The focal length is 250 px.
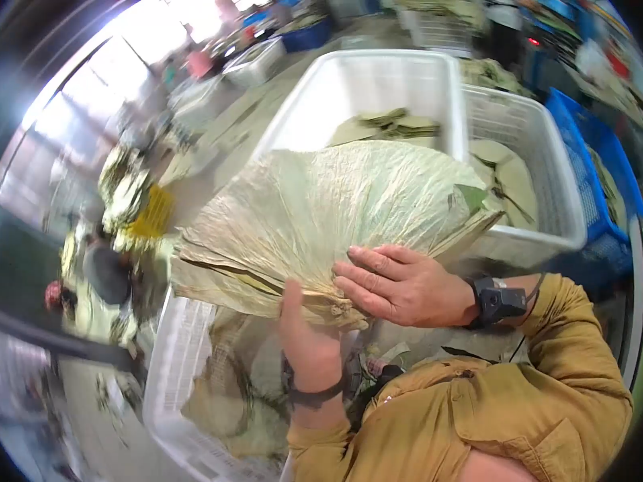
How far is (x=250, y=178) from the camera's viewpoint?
377mm

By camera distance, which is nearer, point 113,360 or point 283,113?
point 283,113

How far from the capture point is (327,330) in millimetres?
290

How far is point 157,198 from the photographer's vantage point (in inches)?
89.69

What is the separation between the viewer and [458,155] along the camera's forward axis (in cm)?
55.7

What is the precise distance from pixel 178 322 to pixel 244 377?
0.299 meters

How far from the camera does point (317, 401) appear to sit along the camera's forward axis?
261mm

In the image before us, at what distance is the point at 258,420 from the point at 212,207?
2.408 feet

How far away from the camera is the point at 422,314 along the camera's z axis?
233 millimetres

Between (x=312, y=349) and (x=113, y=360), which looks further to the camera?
(x=113, y=360)

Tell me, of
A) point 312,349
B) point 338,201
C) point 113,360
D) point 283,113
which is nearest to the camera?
point 312,349

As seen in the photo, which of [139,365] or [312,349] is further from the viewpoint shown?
[139,365]

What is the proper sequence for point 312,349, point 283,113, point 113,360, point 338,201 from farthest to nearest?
point 113,360
point 283,113
point 338,201
point 312,349

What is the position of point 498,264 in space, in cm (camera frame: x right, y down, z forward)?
(91.8, 13.1, 103.4)

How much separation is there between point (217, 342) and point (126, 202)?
252.1cm

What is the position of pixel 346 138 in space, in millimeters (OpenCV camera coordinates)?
(141, -557, 1262)

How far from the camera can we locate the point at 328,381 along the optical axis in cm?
26.2

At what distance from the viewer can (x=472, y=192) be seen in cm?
25.7

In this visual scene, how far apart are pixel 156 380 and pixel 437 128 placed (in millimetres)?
1666

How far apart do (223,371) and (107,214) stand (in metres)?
2.686

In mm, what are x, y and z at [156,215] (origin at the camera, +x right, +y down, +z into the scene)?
(-1894, -287, 2362)

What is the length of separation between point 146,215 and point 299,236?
2678 mm

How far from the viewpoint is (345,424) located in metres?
0.305
